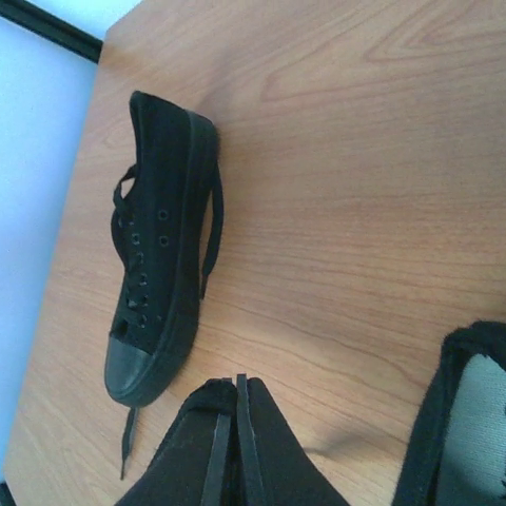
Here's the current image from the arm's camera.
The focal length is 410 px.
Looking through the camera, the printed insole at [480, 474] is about 15.2 centimeters away.
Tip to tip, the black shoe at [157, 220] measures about 23.7 centimeters.
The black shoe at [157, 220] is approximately 8.2 centimeters in width.
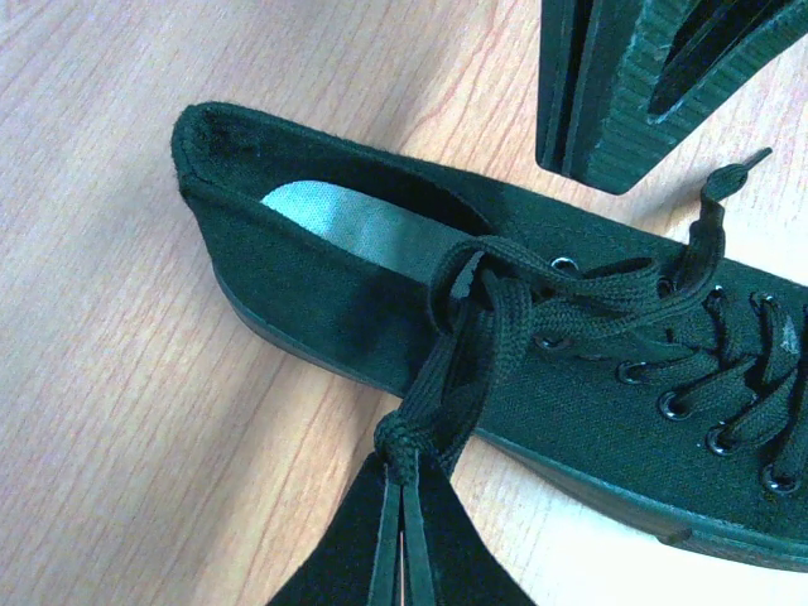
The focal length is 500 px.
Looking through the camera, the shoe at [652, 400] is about 13.8 centimeters away.
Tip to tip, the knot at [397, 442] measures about 1.1 centimeters.
